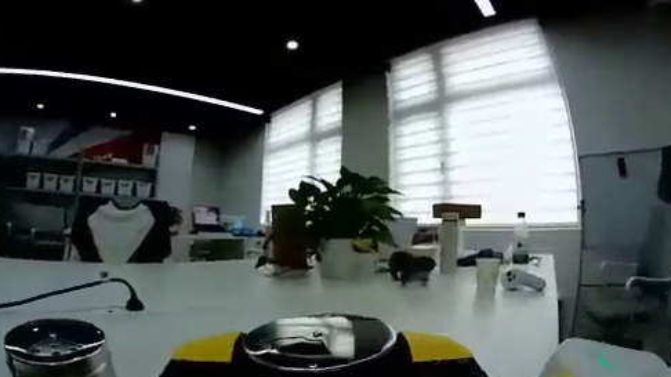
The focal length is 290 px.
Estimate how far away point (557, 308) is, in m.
0.425
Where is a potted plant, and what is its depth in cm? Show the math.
Position in the image: (347, 213)
Edges: (337, 180), (372, 269)
Size in pixels = √((372 − 337)² + (269 − 180)²) = 96 px
Actual size ≈ 31.9 cm
Depth = focal length × actual size ÷ size in pixels = 290 × 31.9 ÷ 96 = 96.4 cm
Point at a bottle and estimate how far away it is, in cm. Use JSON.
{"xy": [522, 231], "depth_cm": 85.9}
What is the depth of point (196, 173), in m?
5.067
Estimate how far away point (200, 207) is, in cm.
326.0
